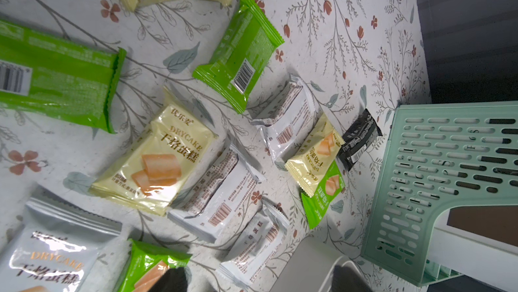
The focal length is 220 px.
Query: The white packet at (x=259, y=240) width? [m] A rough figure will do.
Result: 0.04 m
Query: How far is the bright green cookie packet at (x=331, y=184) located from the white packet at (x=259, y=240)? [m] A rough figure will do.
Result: 0.12 m
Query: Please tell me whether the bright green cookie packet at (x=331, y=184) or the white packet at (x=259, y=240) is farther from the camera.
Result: the bright green cookie packet
